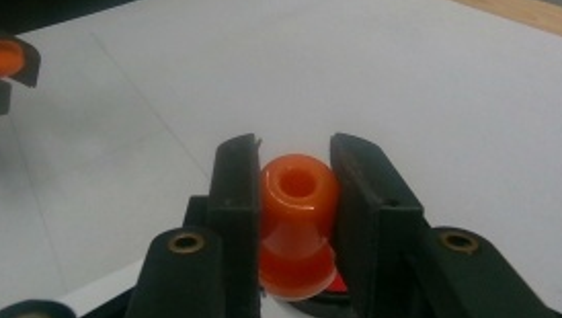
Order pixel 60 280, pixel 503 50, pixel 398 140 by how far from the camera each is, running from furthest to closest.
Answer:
pixel 503 50 > pixel 398 140 > pixel 60 280

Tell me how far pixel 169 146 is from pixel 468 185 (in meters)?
0.180

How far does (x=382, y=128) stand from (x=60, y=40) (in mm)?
322

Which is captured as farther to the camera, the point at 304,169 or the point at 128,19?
the point at 128,19

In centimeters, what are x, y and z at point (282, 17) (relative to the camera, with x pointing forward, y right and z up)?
(42.3, 0.1, 13.5)

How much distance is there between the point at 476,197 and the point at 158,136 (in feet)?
0.642

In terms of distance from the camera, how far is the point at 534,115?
11.32 inches

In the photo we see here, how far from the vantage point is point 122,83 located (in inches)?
13.88

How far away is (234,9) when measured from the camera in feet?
1.457

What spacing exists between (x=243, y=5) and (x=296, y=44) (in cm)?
10.5

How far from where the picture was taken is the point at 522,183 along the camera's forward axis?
0.802 feet

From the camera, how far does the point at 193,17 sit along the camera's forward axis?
437 mm

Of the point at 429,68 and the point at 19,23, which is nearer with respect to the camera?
the point at 429,68

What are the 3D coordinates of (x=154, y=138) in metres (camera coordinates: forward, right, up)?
(0.295, -0.085, 0.014)

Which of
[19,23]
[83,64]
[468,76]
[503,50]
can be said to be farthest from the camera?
[19,23]

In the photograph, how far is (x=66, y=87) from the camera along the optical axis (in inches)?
13.89

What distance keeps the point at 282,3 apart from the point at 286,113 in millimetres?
189

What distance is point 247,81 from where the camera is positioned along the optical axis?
0.342 meters

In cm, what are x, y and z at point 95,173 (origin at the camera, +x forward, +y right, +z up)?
(27.2, -11.6, -0.9)

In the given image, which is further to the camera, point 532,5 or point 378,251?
point 532,5

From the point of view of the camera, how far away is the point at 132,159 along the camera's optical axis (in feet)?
0.920

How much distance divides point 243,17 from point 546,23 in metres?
0.280

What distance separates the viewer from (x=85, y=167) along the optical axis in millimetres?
277
